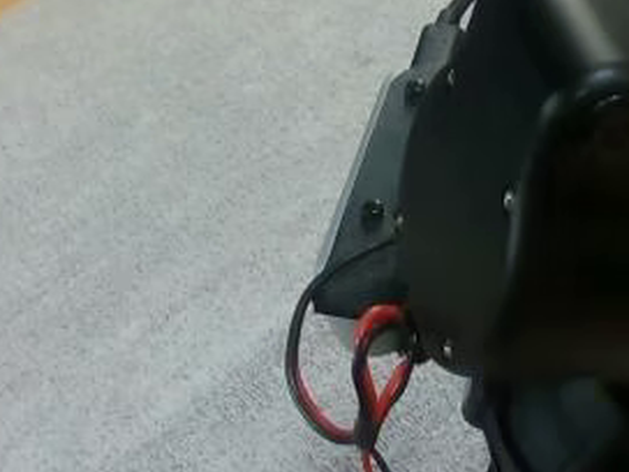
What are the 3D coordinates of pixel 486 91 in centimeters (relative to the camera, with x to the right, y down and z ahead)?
(3.0, -2.5, 24.1)

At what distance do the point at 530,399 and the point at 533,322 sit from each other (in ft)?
0.233

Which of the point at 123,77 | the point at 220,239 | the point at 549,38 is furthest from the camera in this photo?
the point at 123,77

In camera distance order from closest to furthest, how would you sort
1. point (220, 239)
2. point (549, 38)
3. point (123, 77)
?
1. point (549, 38)
2. point (220, 239)
3. point (123, 77)

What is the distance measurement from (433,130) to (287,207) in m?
0.345

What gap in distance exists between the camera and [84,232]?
617mm

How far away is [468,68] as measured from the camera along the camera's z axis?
0.249m

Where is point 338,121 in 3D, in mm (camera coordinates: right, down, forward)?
(11, -52, 636)

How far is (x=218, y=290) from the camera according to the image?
58.0 cm

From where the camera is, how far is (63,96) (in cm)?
68.3

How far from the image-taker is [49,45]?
71.2cm

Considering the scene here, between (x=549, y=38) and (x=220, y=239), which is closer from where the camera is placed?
(x=549, y=38)

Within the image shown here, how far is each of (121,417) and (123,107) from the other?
0.181m

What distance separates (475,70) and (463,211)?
0.025m

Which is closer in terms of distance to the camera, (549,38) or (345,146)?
(549,38)

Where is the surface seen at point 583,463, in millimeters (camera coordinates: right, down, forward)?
(56, 47, 290)

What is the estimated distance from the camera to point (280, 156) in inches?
24.69

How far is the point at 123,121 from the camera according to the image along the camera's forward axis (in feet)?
2.174

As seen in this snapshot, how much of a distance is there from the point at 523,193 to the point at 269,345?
339 mm

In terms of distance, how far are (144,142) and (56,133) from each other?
4.5 centimetres

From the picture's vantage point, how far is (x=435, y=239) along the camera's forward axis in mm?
259

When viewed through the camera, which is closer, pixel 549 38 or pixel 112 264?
pixel 549 38

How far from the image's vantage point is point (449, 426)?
51.3 centimetres
